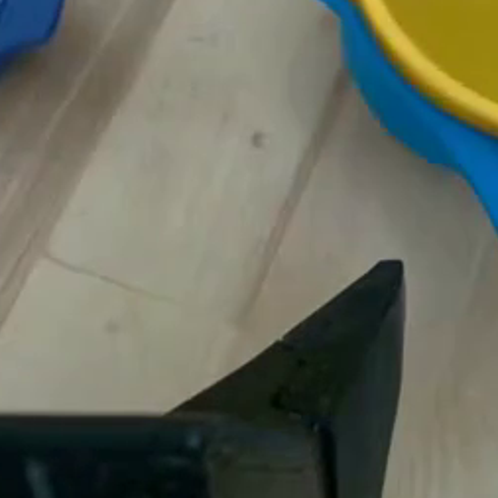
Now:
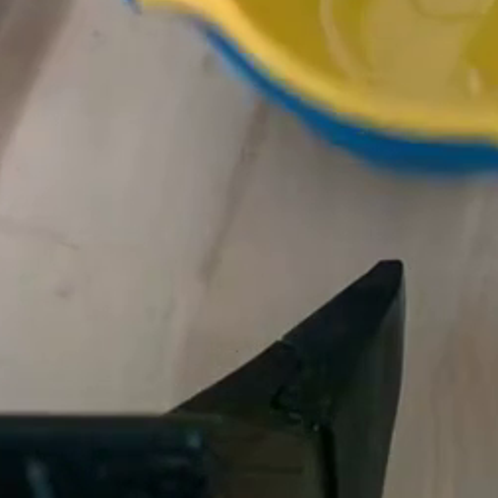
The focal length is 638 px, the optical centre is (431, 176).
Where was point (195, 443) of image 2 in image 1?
on the gripper
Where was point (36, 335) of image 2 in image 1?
[87, 365]
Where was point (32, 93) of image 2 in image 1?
[98, 148]
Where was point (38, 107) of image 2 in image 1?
[102, 160]
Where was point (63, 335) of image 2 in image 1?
[112, 367]
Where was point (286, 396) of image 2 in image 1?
on the gripper
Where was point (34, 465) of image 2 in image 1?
on the gripper
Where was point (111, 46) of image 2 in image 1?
[172, 112]
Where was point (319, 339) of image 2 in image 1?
on the gripper
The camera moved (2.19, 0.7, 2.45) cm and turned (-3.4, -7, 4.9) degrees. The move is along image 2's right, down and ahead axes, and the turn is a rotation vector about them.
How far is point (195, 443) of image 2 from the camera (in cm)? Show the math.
In image 1: it moves with the camera, so can't triangulate
Estimated depth ≈ 3.4 cm
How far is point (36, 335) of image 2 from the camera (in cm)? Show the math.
In image 1: (87, 365)
Lens distortion: small
Corrected for the turn = (87, 365) rotated by (3.4, 7, -4.9) degrees = (201, 339)
Shift in x = 201 - 36 = 165 px
Pixels from centre = 201 - 431 = -230 px
Depth = (focal length · move right - pixels from centre · move ahead) / shift = (638 · 2.19 - (-230) · 2.45) / 165 = (1397.22 - (-563.5)) / 165 = 1960.72 / 165 = 11.9 cm
